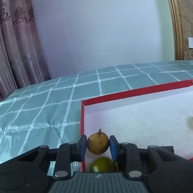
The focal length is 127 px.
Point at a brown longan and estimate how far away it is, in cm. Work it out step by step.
Position in the image: (98, 144)
Edges: (91, 134), (104, 152)
Size in pixels = sqrt((104 - 91)^2 + (152 - 134)^2) = 22 px
Physical size: about 2.4 cm
Distance from the camera = focal length * physical size / size in pixels = 127 * 2.4 / 22 = 13.9 cm
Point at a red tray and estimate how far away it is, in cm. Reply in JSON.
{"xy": [136, 94], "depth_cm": 27.0}
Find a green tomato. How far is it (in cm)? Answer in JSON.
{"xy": [103, 164], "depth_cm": 12.9}
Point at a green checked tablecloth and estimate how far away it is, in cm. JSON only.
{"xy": [43, 110], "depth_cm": 32.6}
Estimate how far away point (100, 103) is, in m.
0.269
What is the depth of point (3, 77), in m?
0.650
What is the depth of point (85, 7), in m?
0.807
